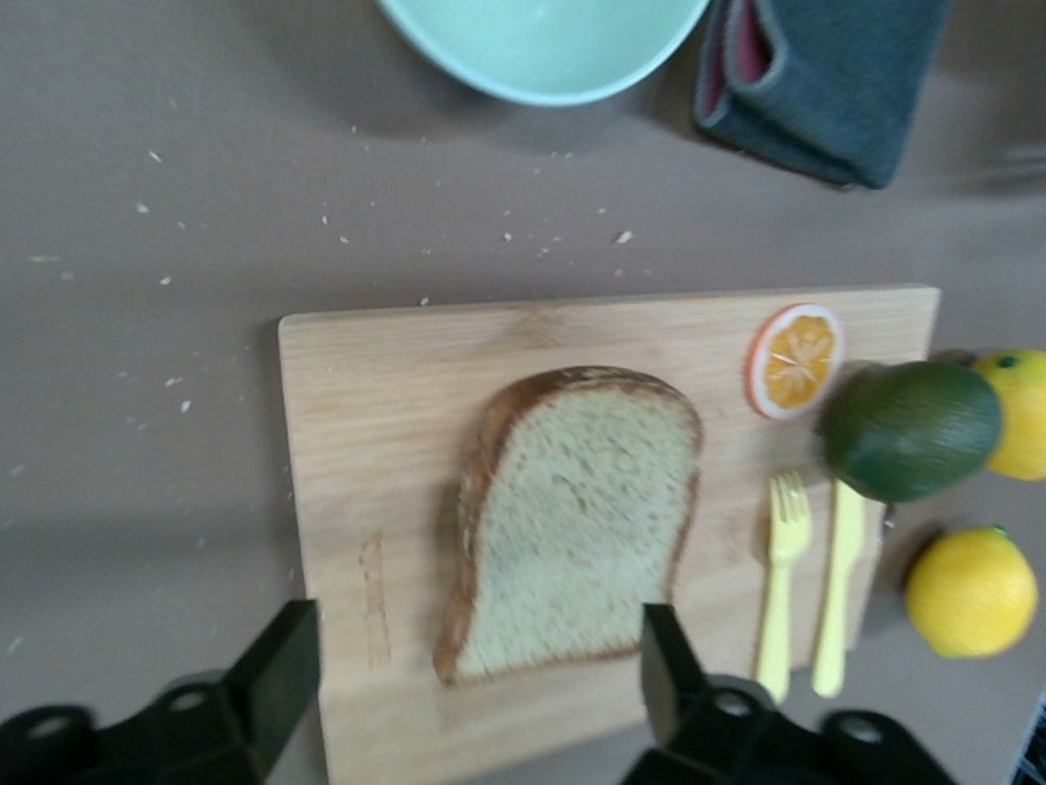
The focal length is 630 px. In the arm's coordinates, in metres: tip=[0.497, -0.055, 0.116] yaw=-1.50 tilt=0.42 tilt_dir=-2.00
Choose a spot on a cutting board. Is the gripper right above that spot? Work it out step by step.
Cutting board: pixel (386, 388)
Going straight down, the gripper lands at: (406, 473)
Gap right in the picture ≈ -0.005 m
Gap up in the picture ≈ 0.036 m
Picture right, in the arm's axes = (cos(yaw), sin(yaw)) = (cos(-1.50), sin(-1.50)) = (0.071, -0.997)
Picture up, in the arm's axes = (-sin(yaw), cos(yaw)) = (0.997, 0.071)
Move = gap right · picture right + gap up · picture up = -0.005 · (0.071, -0.997) + 0.036 · (0.997, 0.071) = (0.036, 0.008) m
Target = tip + move = (0.497, -0.055) + (0.036, 0.008) = (0.533, -0.047) m
Distance to move = √(0.036² + 0.008²) = 0.037 m
Lined up (within 0.02 m)? 0.037 ≥ 0.02, so no
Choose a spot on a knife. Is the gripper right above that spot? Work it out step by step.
Knife: pixel (847, 532)
Going straight down, the gripper lands at: (406, 473)
Gap right in the picture ≈ 0.248 m
Gap up in the picture ≈ -0.081 m
Picture right, in the arm's axes = (cos(yaw), sin(yaw)) = (cos(-1.50), sin(-1.50)) = (0.071, -0.997)
Picture up, in the arm's axes = (-sin(yaw), cos(yaw)) = (0.997, 0.071)
Move = gap right · picture right + gap up · picture up = 0.248 · (0.071, -0.997) + (-0.081) · (0.997, 0.071) = (-0.063, -0.253) m
Target = tip + move = (0.497, -0.055) + (-0.063, -0.253) = (0.434, -0.308) m
Distance to move = √((-0.063)² + (-0.253)²) = 0.261 m
Lined up (within 0.02 m)? 0.261 ≥ 0.02, so no
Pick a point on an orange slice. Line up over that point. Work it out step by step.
Orange slice: pixel (796, 350)
Going straight down, the gripper lands at: (406, 473)
Gap right in the picture ≈ 0.189 m
Gap up in the picture ≈ 0.034 m
Picture right, in the arm's axes = (cos(yaw), sin(yaw)) = (cos(-1.50), sin(-1.50)) = (0.071, -0.997)
Picture up, in the arm's axes = (-sin(yaw), cos(yaw)) = (0.997, 0.071)
Move = gap right · picture right + gap up · picture up = 0.189 · (0.071, -0.997) + 0.034 · (0.997, 0.071) = (0.047, -0.186) m
Target = tip + move = (0.497, -0.055) + (0.047, -0.186) = (0.544, -0.241) m
Distance to move = √(0.047² + (-0.186)²) = 0.192 m
Already lined up (within 0.02 m)? 0.192 ≥ 0.02, so no
